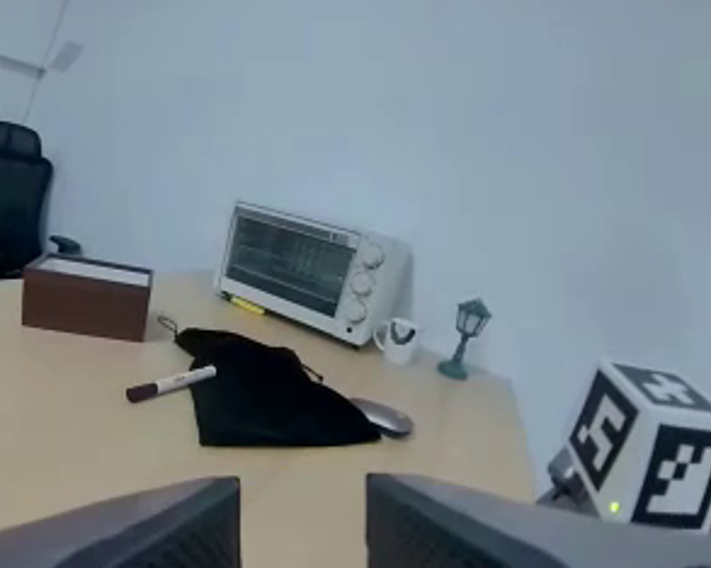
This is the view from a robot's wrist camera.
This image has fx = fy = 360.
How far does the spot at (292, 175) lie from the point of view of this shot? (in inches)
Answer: 43.2 inches
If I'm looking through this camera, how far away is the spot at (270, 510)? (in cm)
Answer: 30.2 centimetres
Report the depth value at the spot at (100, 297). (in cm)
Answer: 47.9 centimetres
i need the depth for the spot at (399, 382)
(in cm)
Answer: 72.3 centimetres
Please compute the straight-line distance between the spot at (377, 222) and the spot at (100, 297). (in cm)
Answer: 74.2 centimetres
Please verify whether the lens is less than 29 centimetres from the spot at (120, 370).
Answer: No
